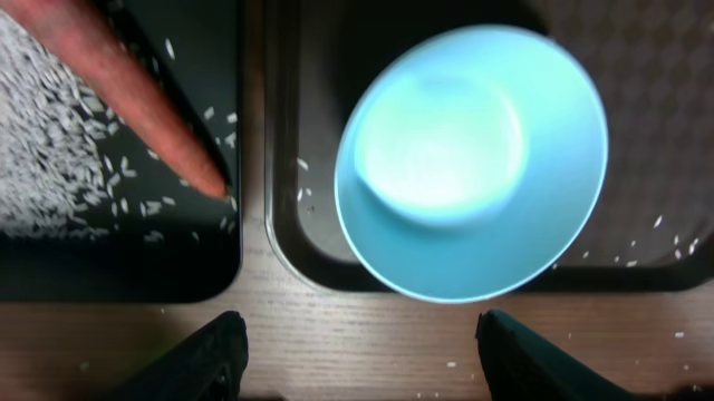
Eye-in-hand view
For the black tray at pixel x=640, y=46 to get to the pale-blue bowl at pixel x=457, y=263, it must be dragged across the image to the left.
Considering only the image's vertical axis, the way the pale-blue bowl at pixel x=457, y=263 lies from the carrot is down.
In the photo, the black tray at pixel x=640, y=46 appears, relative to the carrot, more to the right.
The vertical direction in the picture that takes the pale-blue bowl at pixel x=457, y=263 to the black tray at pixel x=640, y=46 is up.
